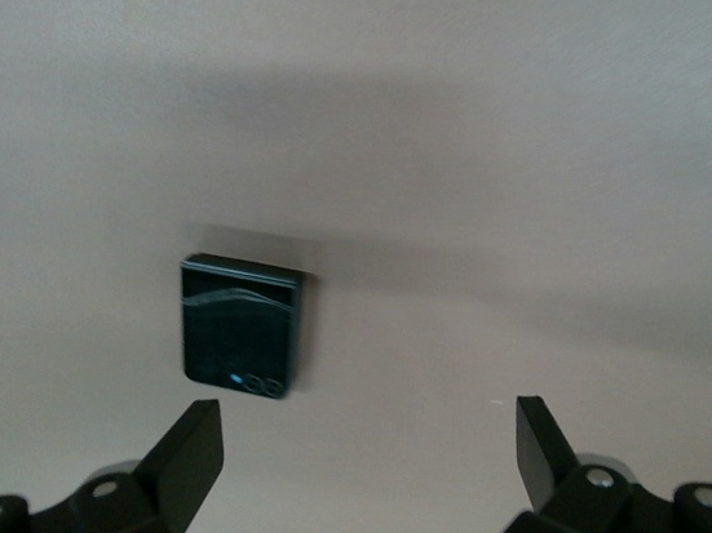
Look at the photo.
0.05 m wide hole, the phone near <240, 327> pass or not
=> no
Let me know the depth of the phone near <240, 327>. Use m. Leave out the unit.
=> 0.298
